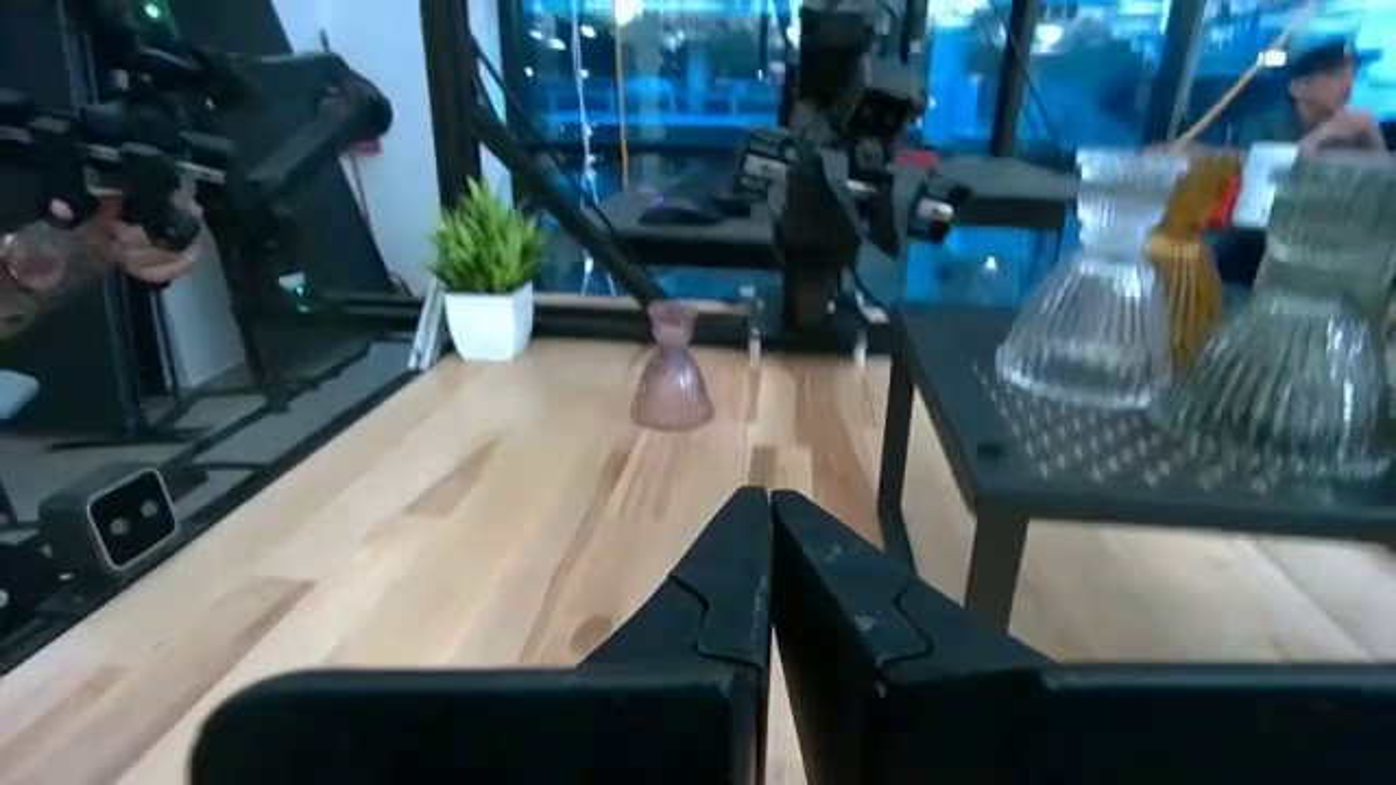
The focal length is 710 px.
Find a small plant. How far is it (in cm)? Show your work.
Position in the image: (487, 238)
Edge pixels: (441, 219), (526, 280)
Size in the image = sqrt((526 - 441)^2 + (280 - 219)^2) = 105 px
Actual size: about 9.7 cm
Depth = focal length * actual size / size in the image = 710 * 9.7 / 105 = 65.6 cm
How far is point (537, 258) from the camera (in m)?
0.70
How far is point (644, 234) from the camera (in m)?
0.96
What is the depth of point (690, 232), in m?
0.96
